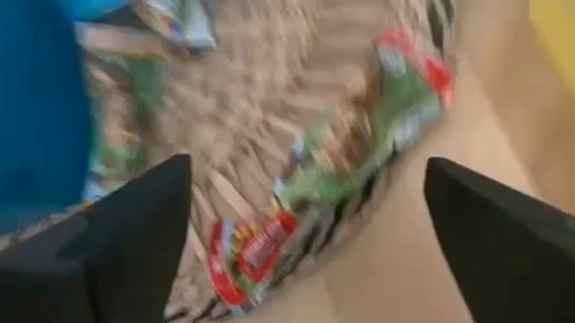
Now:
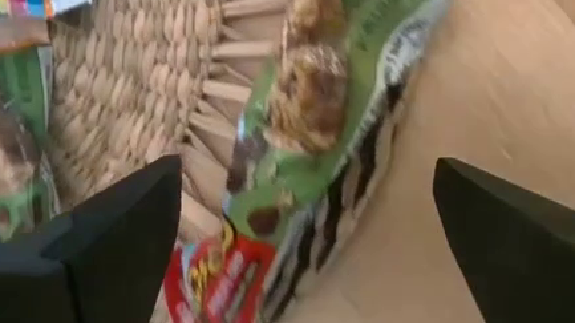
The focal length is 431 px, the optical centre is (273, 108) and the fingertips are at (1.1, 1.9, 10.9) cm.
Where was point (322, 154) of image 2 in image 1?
[345, 175]
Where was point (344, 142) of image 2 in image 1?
[360, 173]
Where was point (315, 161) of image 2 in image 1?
[339, 178]
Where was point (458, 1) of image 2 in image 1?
[445, 112]
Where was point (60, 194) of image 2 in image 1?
[143, 162]
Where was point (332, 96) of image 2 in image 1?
[362, 142]
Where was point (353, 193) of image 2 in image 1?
[353, 211]
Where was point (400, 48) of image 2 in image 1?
[406, 128]
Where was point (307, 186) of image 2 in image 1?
[331, 192]
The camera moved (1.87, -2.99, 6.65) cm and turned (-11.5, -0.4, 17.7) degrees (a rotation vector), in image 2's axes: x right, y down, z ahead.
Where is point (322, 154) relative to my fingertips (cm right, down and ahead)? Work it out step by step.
Same point in image 1: (345, 175)
Lens distortion: small
Without the rotation = (345, 175) rotated by (11.5, 0.4, -17.7) degrees = (351, 64)
Disparity in y = 64 - 154 = -90 px
Pixels from centre = 64 - 108 = -44 px
Depth = (focal length * move down - pixels from centre * move ahead) / disparity = (431 * (-2.99) - (-44) * 6.65) / (-90) = (-1288.69 - (-292.6)) / (-90) = -996.09 / (-90) = 11.1 cm
Right of the camera = (x - centre x) * depth / focal length = (322 - 273) * 11.1 / 431 = 1.3 cm
Down from the camera = (y - centre y) * depth / focal length = (154 - 108) * 11.1 / 431 = 1.2 cm
Offset = (right, down, depth) - fingertips = (1.3, 1.2, 11.1) - (1.1, 1.9, 10.9) = (0.2, -0.7, 0.2) cm
If I closed now, would that point be between the fingertips? yes
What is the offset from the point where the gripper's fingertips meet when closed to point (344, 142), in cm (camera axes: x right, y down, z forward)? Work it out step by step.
Same point in image 1: (360, 173)
Lens distortion: small
Without the rotation = (360, 173) rotated by (11.5, 0.4, -17.7) degrees = (365, 58)
Disparity in y = 58 - 142 = -84 px
Pixels from centre = 58 - 108 = -50 px
Depth = (focal length * move down - pixels from centre * move ahead) / disparity = (431 * (-2.99) - (-50) * 6.65) / (-84) = (-1288.69 - (-332.5)) / (-84) = -956.19 / (-84) = 11.4 cm
Right of the camera = (x - centre x) * depth / focal length = (344 - 273) * 11.4 / 431 = 1.9 cm
Down from the camera = (y - centre y) * depth / focal length = (142 - 108) * 11.4 / 431 = 0.9 cm
Offset = (right, down, depth) - fingertips = (1.9, 0.9, 11.4) - (1.1, 1.9, 10.9) = (0.8, -1.0, 0.5) cm
If I closed now, would that point be between the fingertips? maybe
